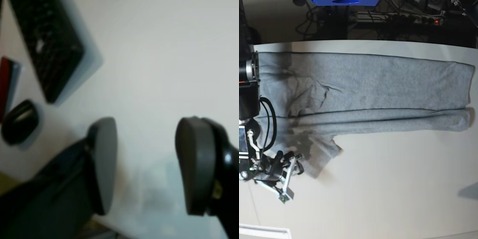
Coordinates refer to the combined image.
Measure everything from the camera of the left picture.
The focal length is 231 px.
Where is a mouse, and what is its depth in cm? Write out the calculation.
Location: (19, 121)
Opposite edges: (9, 112), (31, 134)
Size in the image = sqrt((31 - 9)**2 + (134 - 112)**2) = 31 px
True size ~ 5.7 cm
Distance from the camera = focal length * true size / size in the image = 231 * 5.7 / 31 = 42.5 cm
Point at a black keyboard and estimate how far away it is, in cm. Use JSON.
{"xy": [45, 40], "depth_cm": 37.9}
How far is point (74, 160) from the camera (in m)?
0.086
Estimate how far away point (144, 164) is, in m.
0.296
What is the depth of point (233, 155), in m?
0.091
